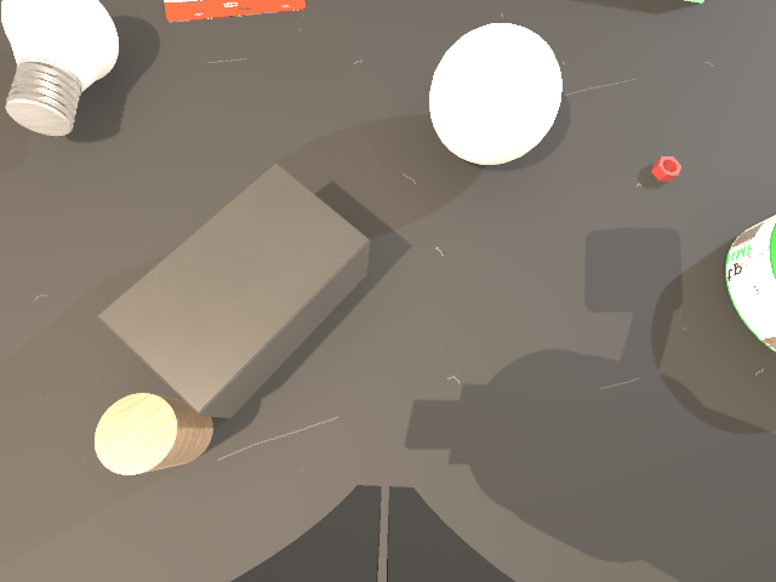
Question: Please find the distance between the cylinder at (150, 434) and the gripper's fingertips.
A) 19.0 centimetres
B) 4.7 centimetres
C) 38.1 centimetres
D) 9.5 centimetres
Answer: D

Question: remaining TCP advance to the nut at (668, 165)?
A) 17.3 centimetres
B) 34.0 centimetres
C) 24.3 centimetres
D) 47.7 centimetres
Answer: A

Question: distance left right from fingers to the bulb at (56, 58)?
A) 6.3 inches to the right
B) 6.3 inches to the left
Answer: B

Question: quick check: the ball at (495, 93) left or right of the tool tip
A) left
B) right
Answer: B

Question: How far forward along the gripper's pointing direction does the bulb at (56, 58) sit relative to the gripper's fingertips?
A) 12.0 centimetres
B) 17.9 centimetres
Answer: A

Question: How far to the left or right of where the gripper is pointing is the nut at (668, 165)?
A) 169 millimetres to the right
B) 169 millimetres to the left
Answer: A

